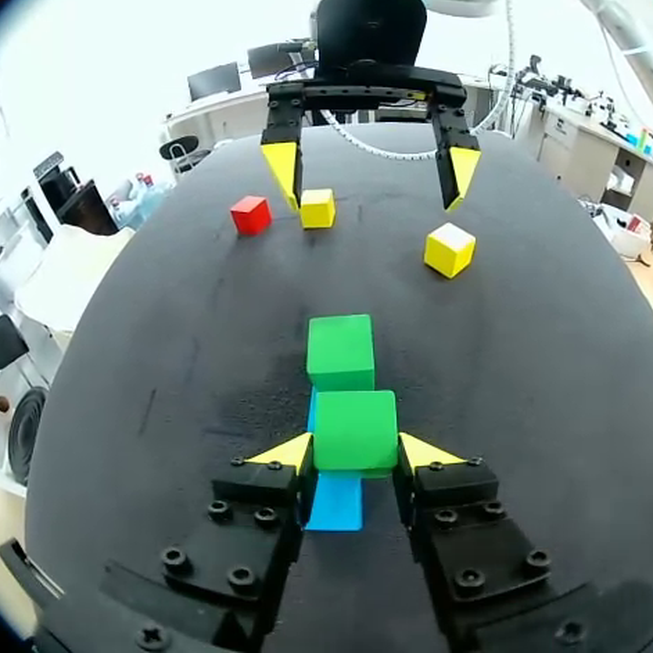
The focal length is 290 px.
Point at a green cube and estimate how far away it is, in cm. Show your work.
Location: (355, 430)
Endpoints: (314, 430), (397, 430)
Apparent span = 397 − 314 = 83 px
Real span ≈ 3.2 cm
Depth = focal length × real span / apparent span = 290 × 3.2 / 83 = 11.2 cm
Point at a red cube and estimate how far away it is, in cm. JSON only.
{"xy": [250, 212], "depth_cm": 27.3}
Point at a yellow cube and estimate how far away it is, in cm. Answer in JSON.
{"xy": [449, 247], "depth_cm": 21.7}
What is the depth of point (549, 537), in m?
0.11
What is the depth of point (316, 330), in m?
0.14
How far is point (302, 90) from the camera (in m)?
0.14
